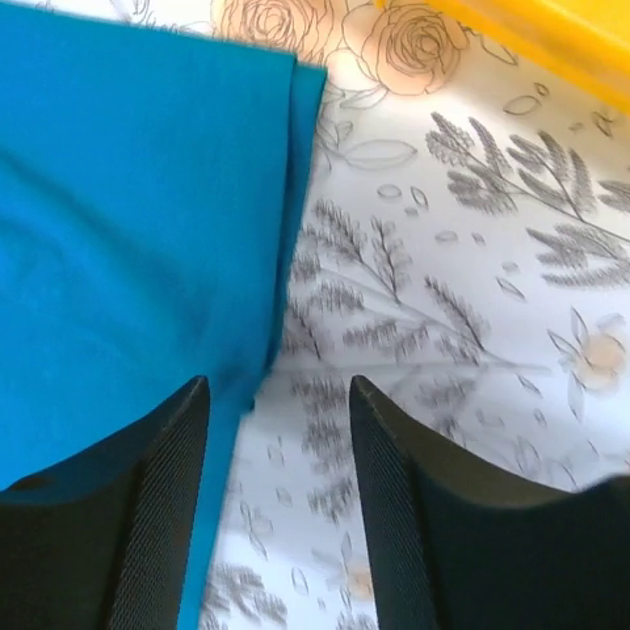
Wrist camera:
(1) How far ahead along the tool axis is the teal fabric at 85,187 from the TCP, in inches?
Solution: 2.1
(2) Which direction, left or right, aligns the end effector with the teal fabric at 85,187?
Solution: left
